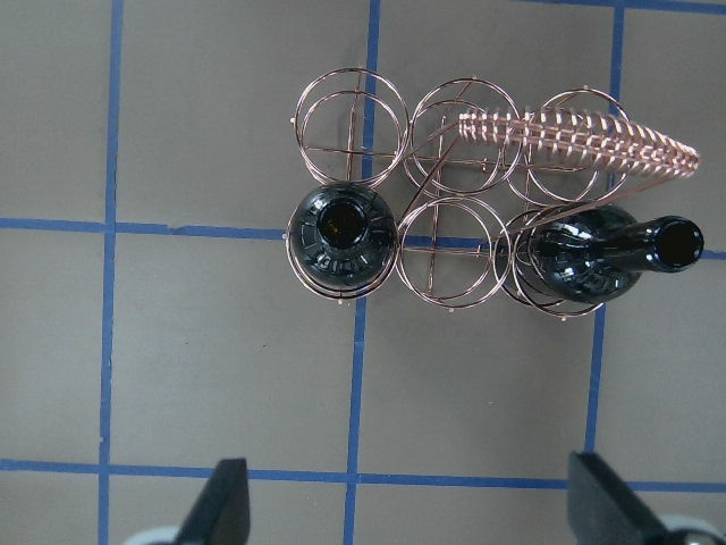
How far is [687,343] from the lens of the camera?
52.9 centimetres

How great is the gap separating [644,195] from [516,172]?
13.2cm

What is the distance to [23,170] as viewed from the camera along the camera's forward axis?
49.9cm

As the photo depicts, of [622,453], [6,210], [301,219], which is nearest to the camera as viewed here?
[301,219]

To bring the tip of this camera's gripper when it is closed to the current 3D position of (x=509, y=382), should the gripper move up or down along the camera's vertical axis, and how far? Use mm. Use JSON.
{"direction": "down", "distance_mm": 53}

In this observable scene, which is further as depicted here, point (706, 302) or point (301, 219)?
point (706, 302)

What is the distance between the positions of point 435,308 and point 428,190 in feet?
0.382

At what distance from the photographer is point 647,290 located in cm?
52.4

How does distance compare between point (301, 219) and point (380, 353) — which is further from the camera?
point (380, 353)

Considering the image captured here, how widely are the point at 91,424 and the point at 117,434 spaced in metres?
0.027

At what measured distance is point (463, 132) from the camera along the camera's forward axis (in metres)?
0.200

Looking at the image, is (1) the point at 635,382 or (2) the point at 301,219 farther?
(1) the point at 635,382

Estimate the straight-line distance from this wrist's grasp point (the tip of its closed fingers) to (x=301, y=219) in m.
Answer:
0.216

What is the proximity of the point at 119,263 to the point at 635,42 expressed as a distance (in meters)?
0.547

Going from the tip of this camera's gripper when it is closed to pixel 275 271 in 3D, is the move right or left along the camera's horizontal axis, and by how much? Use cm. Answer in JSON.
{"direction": "left", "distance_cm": 10.3}

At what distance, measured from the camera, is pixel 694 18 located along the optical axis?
1.671 ft

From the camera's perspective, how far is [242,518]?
0.450 feet

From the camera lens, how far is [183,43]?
0.497 m

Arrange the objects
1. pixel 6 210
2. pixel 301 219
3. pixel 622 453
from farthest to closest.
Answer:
pixel 622 453
pixel 6 210
pixel 301 219

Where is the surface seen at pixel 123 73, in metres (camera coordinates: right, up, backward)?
(-0.234, 0.186, -0.496)

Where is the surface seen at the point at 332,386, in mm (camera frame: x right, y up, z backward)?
(-37, -117, -522)

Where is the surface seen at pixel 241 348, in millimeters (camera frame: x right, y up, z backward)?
(-127, -78, -517)

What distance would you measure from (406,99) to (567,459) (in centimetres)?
39.5

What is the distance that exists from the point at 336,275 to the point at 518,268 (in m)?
0.169

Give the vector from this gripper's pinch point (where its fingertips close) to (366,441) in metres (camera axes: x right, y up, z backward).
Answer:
(-0.014, -0.113, -0.366)

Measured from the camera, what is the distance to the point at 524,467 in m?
0.532

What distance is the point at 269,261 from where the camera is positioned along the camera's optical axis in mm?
512
